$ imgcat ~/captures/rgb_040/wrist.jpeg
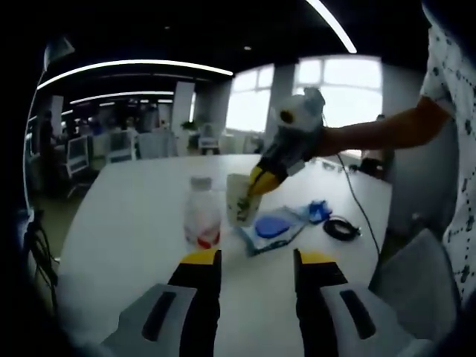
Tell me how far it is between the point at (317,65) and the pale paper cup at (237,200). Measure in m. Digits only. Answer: 3.19
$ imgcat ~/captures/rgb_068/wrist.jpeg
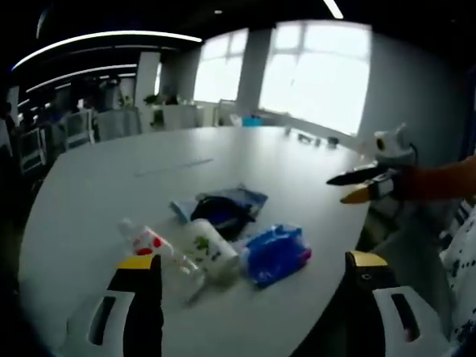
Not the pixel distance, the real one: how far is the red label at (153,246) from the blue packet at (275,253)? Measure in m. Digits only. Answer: 0.20
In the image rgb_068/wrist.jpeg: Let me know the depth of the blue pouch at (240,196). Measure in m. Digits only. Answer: 0.44
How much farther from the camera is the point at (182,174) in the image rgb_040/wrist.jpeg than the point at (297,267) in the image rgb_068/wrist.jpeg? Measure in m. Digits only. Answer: 0.45
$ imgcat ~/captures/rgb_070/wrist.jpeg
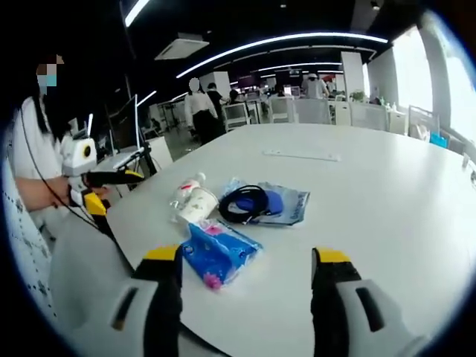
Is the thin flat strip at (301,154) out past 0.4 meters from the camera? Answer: Yep.
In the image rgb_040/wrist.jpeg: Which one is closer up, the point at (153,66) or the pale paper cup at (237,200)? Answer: pale paper cup at (237,200)
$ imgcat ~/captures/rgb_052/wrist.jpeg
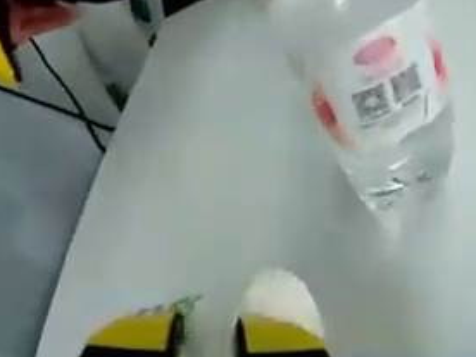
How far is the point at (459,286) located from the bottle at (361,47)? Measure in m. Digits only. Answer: 0.12
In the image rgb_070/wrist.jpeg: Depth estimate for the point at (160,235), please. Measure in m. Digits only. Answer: 0.31
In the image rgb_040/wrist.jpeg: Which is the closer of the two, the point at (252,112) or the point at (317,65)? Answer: point at (317,65)
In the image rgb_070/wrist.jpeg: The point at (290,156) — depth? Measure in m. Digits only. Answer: 0.56
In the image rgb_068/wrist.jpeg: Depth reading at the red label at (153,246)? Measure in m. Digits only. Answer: 0.20
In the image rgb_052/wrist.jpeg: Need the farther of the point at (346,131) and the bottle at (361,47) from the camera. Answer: point at (346,131)
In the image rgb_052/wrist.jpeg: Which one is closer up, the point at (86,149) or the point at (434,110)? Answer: point at (434,110)
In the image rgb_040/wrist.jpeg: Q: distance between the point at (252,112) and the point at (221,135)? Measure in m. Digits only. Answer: 0.99
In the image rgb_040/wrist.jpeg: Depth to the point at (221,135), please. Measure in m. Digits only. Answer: 3.31
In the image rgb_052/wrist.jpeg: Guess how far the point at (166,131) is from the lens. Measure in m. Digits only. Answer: 0.32
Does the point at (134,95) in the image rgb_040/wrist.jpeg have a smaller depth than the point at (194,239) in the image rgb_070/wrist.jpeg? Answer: Nope.
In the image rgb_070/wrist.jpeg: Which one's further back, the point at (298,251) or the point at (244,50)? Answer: point at (244,50)
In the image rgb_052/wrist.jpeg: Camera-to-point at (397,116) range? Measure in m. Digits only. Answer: 0.11
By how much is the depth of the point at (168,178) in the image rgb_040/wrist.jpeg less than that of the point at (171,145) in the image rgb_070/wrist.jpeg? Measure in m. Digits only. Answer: 3.79
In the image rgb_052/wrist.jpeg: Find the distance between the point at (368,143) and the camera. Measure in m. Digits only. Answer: 0.13
